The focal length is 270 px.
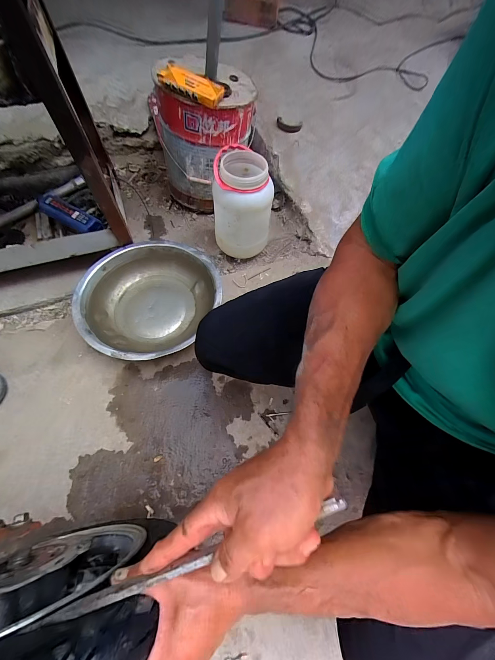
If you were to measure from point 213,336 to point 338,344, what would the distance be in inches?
11.32

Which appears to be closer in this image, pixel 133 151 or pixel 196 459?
pixel 196 459

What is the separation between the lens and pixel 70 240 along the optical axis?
29.02 inches

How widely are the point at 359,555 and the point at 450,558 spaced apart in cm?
8.0

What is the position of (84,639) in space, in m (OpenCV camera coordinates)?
(-0.122, 0.231, 0.205)

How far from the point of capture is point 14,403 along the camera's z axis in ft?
2.21

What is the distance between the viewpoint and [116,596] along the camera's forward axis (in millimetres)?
217

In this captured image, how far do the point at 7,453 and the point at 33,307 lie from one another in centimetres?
41.0

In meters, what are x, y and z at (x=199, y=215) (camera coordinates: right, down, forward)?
(-0.173, -0.413, 0.984)

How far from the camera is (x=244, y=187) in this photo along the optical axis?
69.9 cm

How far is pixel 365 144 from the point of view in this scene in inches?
43.28

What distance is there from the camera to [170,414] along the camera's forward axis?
0.67 m

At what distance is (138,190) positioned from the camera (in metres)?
1.03

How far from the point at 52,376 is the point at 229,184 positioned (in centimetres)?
68.0

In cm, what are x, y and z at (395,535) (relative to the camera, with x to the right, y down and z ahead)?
(14.9, 20.6, 27.5)

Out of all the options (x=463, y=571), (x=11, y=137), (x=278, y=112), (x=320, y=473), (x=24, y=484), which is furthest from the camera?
(x=278, y=112)

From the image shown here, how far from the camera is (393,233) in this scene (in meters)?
0.26

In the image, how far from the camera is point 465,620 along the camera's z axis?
0.793 feet

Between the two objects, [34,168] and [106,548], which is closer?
[106,548]

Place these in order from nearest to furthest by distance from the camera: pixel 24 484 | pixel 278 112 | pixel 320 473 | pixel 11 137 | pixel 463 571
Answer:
pixel 320 473, pixel 463 571, pixel 24 484, pixel 11 137, pixel 278 112

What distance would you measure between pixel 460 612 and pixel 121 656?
287 mm

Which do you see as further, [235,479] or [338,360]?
[338,360]

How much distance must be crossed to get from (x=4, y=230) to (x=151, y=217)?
429mm
